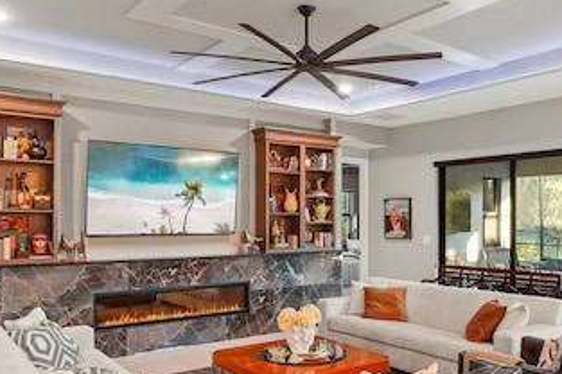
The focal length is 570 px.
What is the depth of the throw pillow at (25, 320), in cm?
398.0
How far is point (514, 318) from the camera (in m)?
4.926
